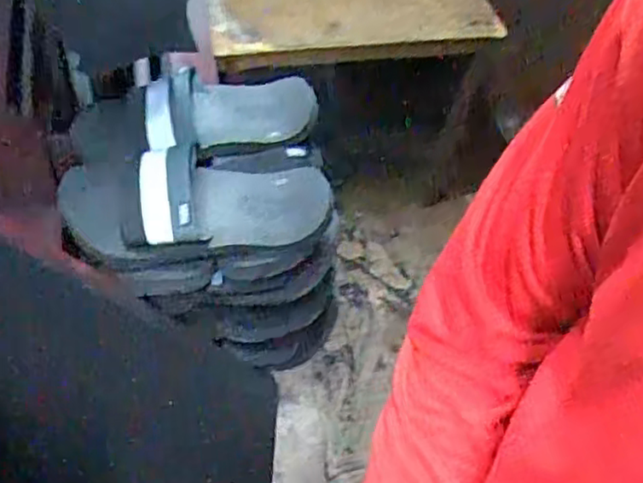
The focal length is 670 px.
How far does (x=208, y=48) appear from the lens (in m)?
1.363

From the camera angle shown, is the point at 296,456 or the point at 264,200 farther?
the point at 296,456

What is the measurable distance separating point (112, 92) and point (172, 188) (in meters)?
0.170

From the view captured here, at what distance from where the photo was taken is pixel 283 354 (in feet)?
2.502

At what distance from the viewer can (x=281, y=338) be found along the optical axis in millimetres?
740

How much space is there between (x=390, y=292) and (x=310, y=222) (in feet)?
3.437

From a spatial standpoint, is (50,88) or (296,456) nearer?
(50,88)

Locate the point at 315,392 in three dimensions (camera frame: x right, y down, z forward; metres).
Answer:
(-0.012, 0.327, 1.466)

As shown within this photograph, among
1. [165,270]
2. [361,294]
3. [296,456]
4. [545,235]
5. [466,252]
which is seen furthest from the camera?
[361,294]

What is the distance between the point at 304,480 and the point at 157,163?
0.899 m

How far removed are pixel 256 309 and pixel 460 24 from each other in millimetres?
1141

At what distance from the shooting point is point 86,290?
611 mm

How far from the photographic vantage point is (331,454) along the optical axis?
139.4 centimetres

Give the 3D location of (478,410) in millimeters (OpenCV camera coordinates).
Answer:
(94, 100, 401)

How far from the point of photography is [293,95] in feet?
2.427

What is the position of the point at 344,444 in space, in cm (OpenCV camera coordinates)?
(4.9, 42.3, 140.7)

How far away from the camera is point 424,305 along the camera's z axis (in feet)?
1.389

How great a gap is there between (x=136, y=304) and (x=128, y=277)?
1.32 inches

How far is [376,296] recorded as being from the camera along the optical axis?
1655 millimetres

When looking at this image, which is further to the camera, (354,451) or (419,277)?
(419,277)

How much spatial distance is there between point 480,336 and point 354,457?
105.6cm

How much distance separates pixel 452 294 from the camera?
0.413 meters

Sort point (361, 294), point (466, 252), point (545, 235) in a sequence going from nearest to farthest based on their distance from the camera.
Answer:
point (545, 235), point (466, 252), point (361, 294)
